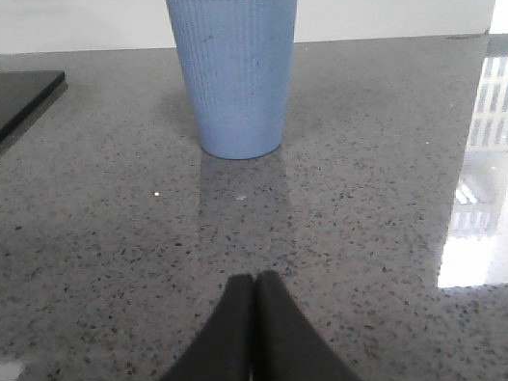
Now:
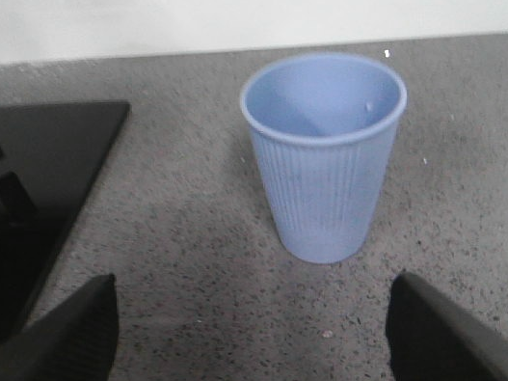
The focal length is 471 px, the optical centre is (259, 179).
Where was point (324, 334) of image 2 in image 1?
[238, 198]
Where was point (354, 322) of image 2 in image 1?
[266, 190]
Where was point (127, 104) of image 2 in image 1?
[62, 73]
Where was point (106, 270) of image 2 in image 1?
[26, 170]
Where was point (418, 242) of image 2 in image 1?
[327, 145]
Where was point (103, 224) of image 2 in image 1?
[27, 144]
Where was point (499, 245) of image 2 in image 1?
[397, 144]
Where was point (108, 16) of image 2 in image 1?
[52, 12]
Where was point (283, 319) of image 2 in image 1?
[200, 192]
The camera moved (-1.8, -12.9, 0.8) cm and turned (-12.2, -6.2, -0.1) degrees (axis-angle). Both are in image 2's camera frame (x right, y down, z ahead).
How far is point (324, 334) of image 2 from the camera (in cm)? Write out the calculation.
Match in image 1: (238, 198)
Lens distortion: small
With the camera's turn undone = (238, 198) rotated by (12.2, 6.2, 0.1) degrees = (289, 97)
Disparity in y = 97 - 334 = -237 px
Pixels from centre = 97 - 179 = -82 px
Depth = (focal length × move down - pixels from centre × move ahead) / disparity = (471 × (-12.9) - (-82) × 0.8) / (-237) = (-6075.9 - (-65.6)) / (-237) = -6010.3 / (-237) = 25.4 cm
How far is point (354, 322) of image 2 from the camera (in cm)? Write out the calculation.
Match in image 1: (266, 190)
Lens distortion: small
With the camera's turn undone = (266, 190) rotated by (12.2, 6.2, 0.1) degrees = (318, 88)
Disparity in y = 88 - 322 = -234 px
Pixels from centre = 88 - 179 = -91 px
Depth = (focal length × move down - pixels from centre × move ahead) / disparity = (471 × (-12.9) - (-91) × 0.8) / (-234) = (-6075.9 - (-72.8)) / (-234) = -6003.1 / (-234) = 25.7 cm
